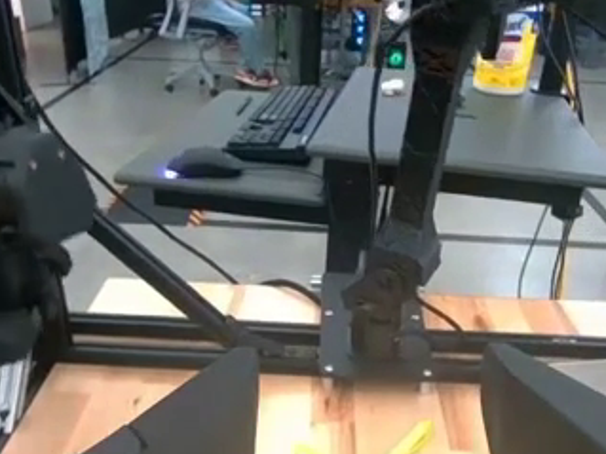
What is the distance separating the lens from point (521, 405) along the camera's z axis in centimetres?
8.7

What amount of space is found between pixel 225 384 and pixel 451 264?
8.705 feet

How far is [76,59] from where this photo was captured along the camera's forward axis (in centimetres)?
522.1

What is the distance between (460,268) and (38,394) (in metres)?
2.195

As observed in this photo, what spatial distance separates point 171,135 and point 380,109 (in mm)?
387

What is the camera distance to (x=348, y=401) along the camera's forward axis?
0.648 metres

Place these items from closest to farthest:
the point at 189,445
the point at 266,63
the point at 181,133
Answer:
the point at 189,445 → the point at 181,133 → the point at 266,63

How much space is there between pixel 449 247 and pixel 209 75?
2831 millimetres

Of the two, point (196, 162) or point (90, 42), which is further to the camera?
point (90, 42)

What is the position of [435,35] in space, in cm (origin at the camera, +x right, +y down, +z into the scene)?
(10.9, -15.7, 51.4)

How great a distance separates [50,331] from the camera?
2.213 ft

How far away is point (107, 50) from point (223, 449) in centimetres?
561.2

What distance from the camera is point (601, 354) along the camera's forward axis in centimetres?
72.5

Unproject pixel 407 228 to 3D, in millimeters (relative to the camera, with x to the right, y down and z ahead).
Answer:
(104, 2, 612)

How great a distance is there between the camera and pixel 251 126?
117.9cm

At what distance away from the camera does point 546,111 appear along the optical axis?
1187mm

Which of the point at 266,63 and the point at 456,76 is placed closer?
the point at 456,76

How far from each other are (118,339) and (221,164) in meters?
0.403

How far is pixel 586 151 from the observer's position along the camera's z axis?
0.980m

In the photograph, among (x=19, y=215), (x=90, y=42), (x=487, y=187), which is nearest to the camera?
(x=19, y=215)

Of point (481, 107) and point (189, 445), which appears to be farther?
point (481, 107)

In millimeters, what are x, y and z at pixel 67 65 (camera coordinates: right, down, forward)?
(-1919, -1310, 5140)

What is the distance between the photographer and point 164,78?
503.1cm
